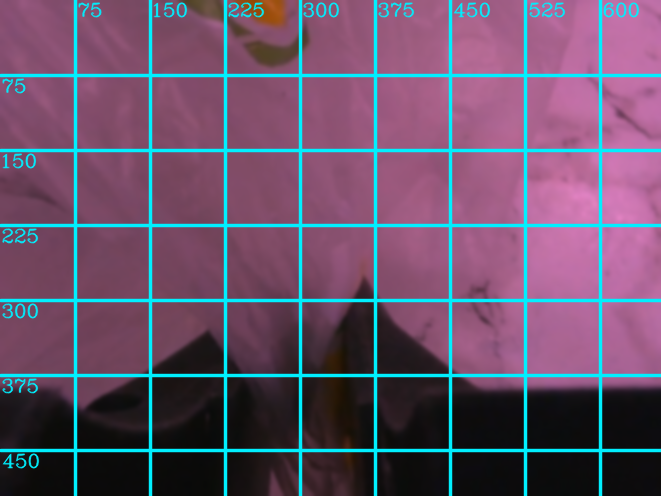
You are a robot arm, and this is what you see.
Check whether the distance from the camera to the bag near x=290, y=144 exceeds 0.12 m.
yes

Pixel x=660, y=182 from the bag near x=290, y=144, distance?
about 0.108 m

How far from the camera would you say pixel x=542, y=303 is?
about 0.178 m

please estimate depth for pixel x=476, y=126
about 0.176 m

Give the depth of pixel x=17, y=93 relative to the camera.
about 0.182 m

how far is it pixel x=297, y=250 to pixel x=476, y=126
about 0.063 m

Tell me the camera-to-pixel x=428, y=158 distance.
about 0.177 m

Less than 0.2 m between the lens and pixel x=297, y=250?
yes

